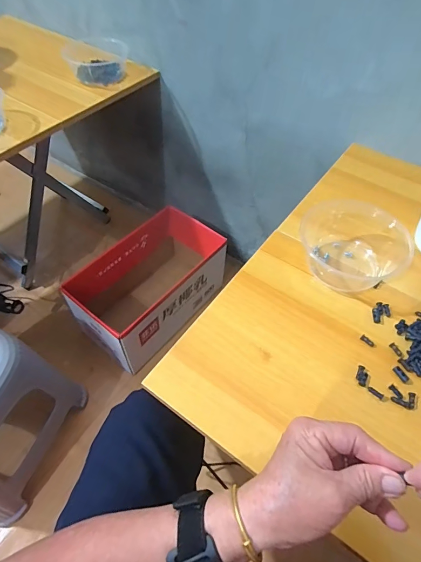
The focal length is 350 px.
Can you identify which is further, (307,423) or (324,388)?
(324,388)

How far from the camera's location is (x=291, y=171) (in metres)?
0.765

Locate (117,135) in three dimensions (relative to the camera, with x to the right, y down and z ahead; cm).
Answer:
(-28.8, -45.0, 109.0)

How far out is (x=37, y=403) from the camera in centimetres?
66.0

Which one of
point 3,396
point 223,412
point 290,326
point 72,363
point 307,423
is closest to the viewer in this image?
point 307,423

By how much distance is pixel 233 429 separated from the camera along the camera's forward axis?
35.1 cm

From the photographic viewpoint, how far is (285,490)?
0.229 m

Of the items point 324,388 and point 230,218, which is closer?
point 324,388

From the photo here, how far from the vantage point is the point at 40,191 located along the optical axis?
0.911 metres

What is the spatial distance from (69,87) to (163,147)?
278mm

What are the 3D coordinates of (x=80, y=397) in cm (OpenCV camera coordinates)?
(-30.2, 27.2, 81.6)

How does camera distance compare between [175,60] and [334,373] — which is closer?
[334,373]

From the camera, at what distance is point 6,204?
1.248 metres

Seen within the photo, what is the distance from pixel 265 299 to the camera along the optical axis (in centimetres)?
44.8

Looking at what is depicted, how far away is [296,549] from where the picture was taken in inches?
26.74

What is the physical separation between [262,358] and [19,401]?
0.456 m

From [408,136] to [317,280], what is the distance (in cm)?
32.6

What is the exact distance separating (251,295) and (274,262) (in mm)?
65

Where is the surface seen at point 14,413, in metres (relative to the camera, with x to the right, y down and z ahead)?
(-0.337, 0.228, 0.603)

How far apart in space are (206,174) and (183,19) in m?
0.341

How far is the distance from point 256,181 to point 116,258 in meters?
0.395

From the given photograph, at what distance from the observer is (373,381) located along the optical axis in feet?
1.243

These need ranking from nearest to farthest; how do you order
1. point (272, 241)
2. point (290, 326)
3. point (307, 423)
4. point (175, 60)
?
1. point (307, 423)
2. point (290, 326)
3. point (272, 241)
4. point (175, 60)
